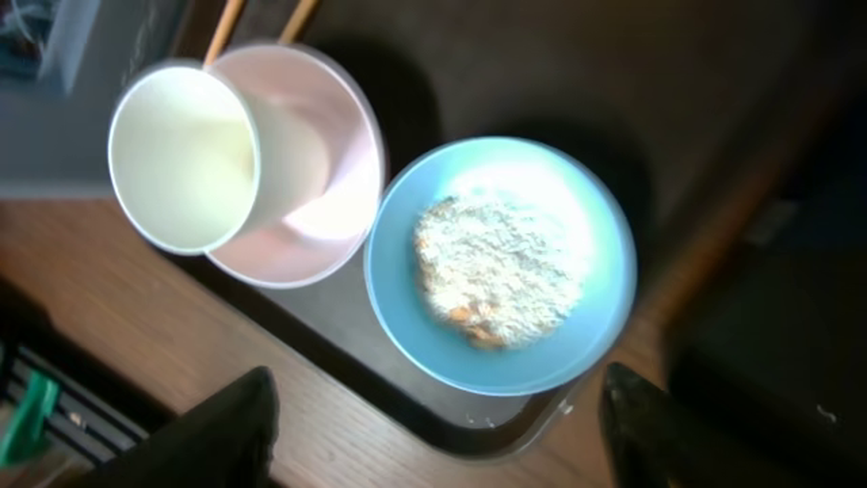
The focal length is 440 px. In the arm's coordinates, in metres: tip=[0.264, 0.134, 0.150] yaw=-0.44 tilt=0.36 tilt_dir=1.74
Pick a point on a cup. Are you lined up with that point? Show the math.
Cup: pixel (203, 197)
Where the gripper would land: (488, 269)
Error right in the image ≈ -0.128 m
Error up in the image ≈ 0.040 m
Image right, in the arm's axes = (cos(yaw), sin(yaw)) = (cos(-0.44), sin(-0.44)) = (0.905, -0.426)
Image up, in the arm's axes = (-sin(yaw), cos(yaw)) = (0.426, 0.905)
Move = error right · image right + error up · image up = -0.128 · (0.905, -0.426) + 0.040 · (0.426, 0.905) = (-0.099, 0.091) m
Target = tip + move = (0.264, 0.134) + (-0.099, 0.091) = (0.165, 0.225) m
Distance to move = √((-0.099)² + 0.091²) = 0.134 m
Lined up (within 0.02 m)? 0.134 ≥ 0.02, so no
